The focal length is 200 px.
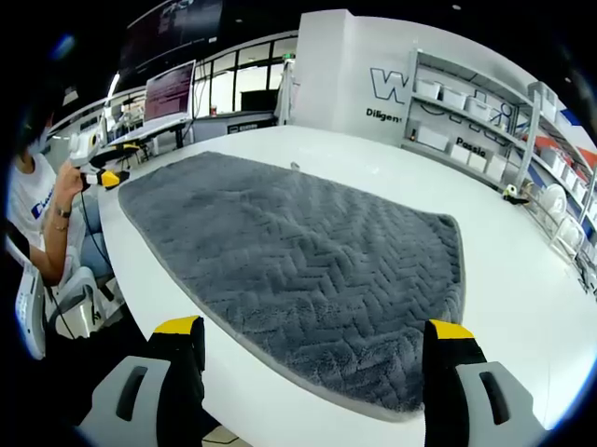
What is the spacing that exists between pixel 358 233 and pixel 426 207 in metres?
0.213

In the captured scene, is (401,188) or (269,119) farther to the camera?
(269,119)

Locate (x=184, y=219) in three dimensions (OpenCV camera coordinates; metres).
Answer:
(-0.190, -0.020, 0.256)

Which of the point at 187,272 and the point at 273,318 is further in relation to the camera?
the point at 187,272

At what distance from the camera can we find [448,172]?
2.342 ft

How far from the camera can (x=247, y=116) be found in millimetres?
2148

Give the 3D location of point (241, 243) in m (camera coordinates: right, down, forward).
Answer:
(-0.083, 0.013, 0.229)

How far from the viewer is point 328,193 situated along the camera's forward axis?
346 millimetres

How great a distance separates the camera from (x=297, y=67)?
2.072 metres

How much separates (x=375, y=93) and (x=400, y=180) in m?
2.413

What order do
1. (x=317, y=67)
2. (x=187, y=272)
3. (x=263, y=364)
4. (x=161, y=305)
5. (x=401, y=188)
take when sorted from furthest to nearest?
(x=317, y=67) > (x=401, y=188) > (x=187, y=272) > (x=161, y=305) > (x=263, y=364)

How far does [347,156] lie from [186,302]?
0.596m

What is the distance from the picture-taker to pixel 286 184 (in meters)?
0.362

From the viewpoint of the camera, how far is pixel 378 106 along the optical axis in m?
2.139

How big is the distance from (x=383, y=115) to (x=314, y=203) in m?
2.600

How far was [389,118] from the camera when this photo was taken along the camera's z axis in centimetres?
216.2

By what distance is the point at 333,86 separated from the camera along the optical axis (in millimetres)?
2131
